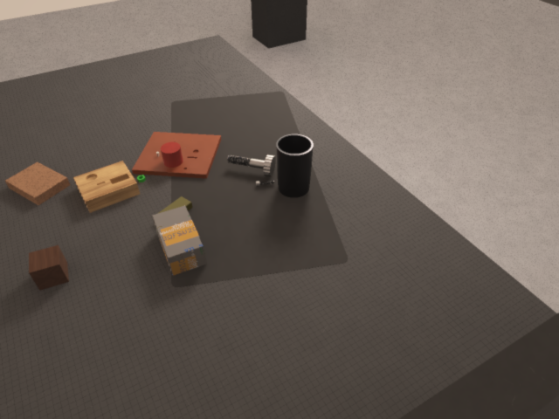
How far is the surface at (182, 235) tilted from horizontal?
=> ~0 deg.
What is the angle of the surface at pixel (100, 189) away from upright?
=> ~89 deg.
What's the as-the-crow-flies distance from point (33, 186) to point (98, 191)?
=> ~155mm.
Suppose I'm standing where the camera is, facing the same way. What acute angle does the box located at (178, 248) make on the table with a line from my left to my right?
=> ~65 deg.
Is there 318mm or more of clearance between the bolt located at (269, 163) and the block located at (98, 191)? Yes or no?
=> No.
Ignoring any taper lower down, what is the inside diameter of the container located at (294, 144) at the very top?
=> ~70mm.
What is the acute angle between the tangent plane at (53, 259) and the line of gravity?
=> ~90 deg.
